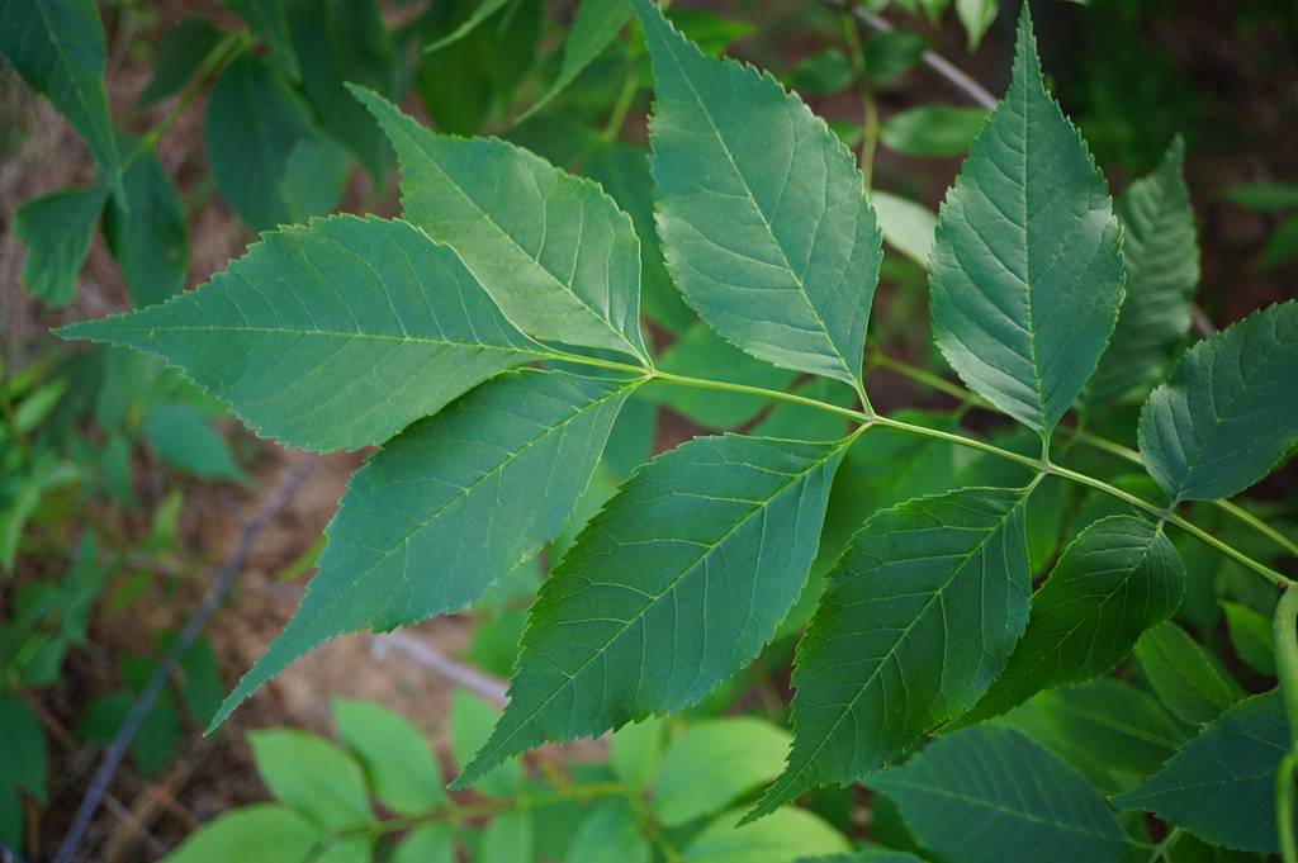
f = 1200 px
Input: Tell me the width of the green leaflet @ (331, 332) in the real world. Measure in millimeters. Leave out the unit.
Output: 41
Input: If you measured the longest edge of the green stem @ (941, 436) and of the green leaflet @ (331, 332), which would be greater?
Output: green stem
Input: How far away from the viewer does the green stem @ (941, 436) sit (millimeters)? Leave out the unit.
Output: 232
Input: Edge to edge, how wide is the green stem @ (941, 436) (millimeters)? Leave out the unit.
Output: 2
